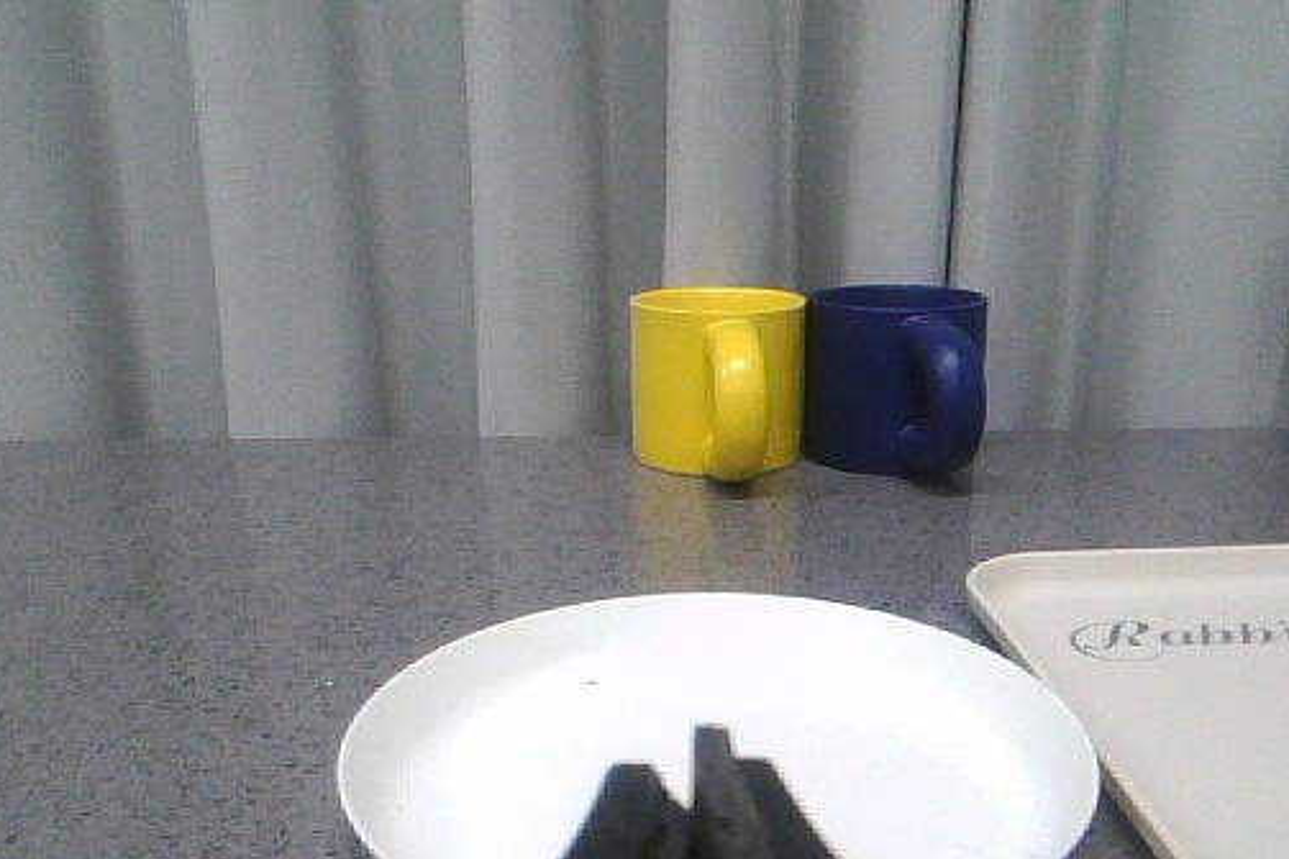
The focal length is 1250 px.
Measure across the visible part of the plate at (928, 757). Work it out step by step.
Actual size ≈ 17.8 cm
Opposite edges: (339, 767), (1097, 783)
Apparent size = √((1097 - 339)² + (783 - 767)²) = 758 px
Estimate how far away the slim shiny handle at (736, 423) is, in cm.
57.4
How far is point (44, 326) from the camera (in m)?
0.669
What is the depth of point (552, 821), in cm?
31.1
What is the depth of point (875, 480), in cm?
60.4
